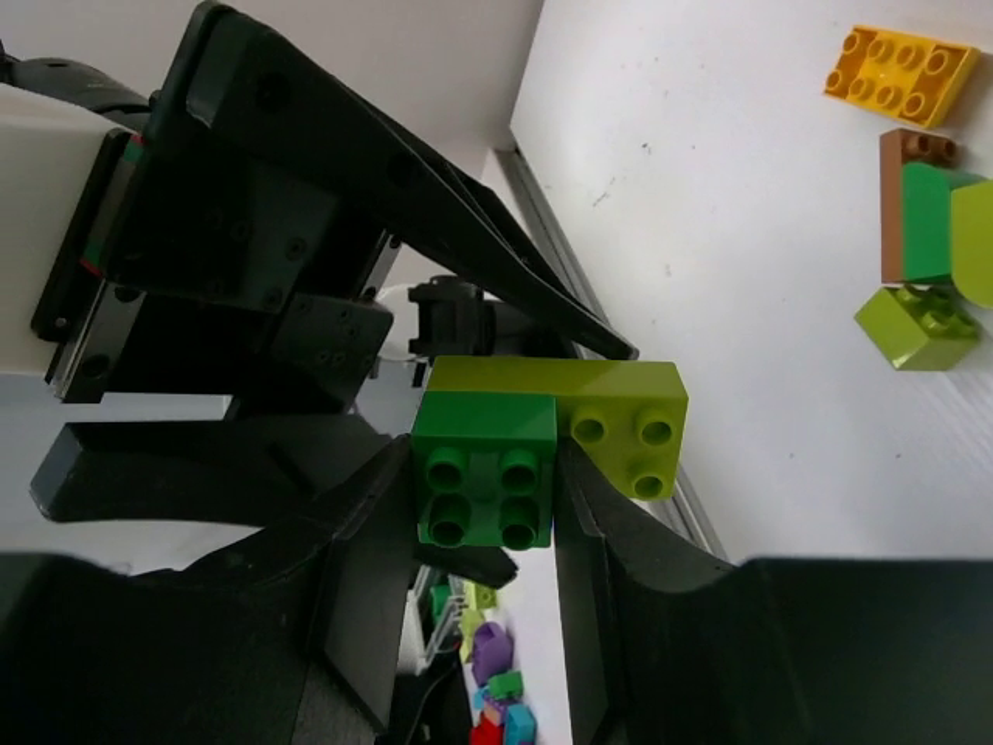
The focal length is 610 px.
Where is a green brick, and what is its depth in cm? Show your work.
Position in the image: (484, 466)
Endpoints: (479, 547), (486, 393)
Apparent size = √((486 - 479)² + (547 - 393)²) = 154 px
Physical size ≈ 3.6 cm
Depth = focal length · physical size / apparent size = 610 · 3.6 / 154 = 14.3 cm
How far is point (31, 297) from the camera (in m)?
0.130
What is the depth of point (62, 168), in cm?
12.3
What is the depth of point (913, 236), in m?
0.242
